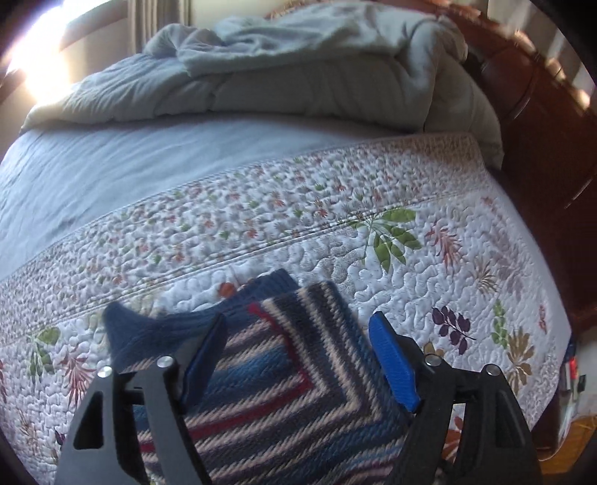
| the blue sheet @ (130, 164) depth value (centimeters) | 34.6 |
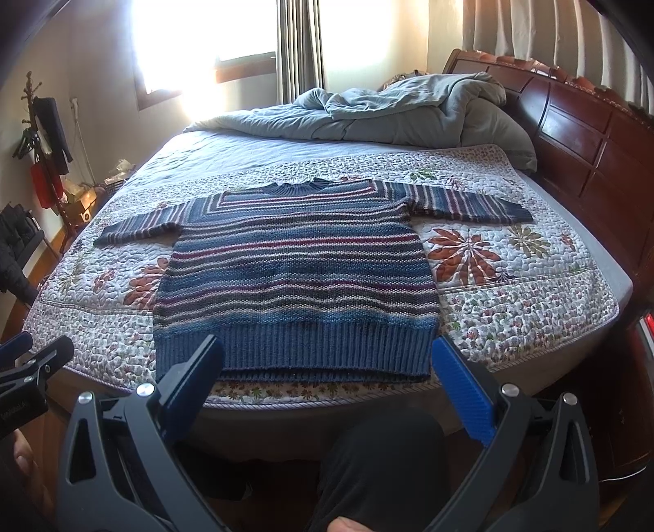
| point (491, 102) depth value (centimeters) | 79.9 |
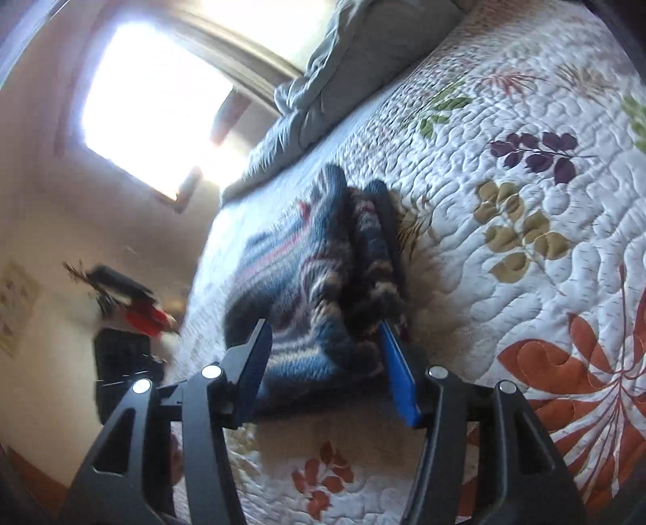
| point (485, 312) depth value (centimeters) | 12.9 |
